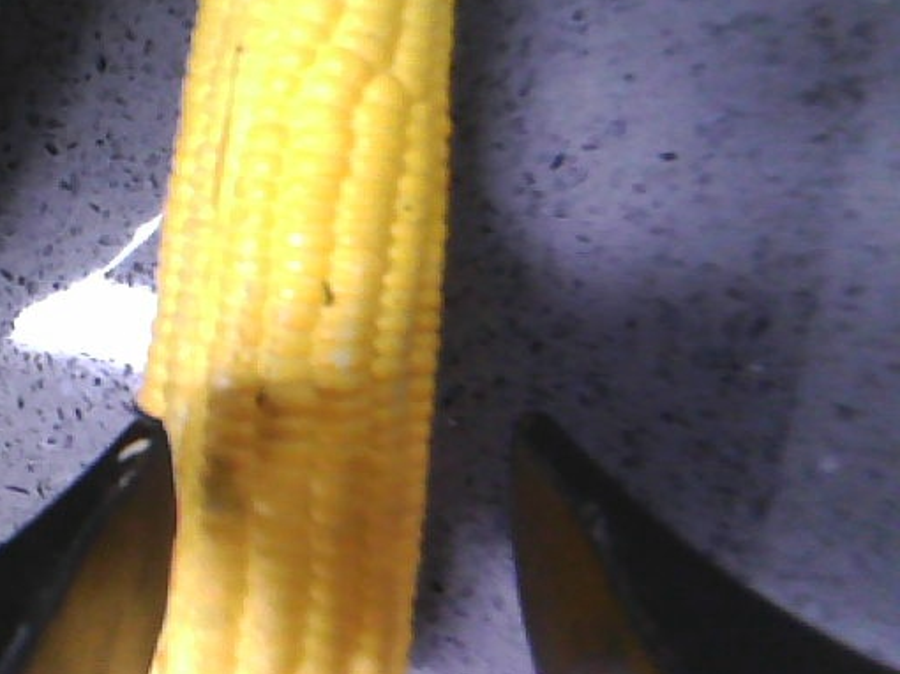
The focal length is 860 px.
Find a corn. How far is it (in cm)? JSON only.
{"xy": [293, 359], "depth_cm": 12.4}
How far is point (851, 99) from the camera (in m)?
0.156
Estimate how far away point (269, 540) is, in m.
0.124
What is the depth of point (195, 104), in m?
0.133
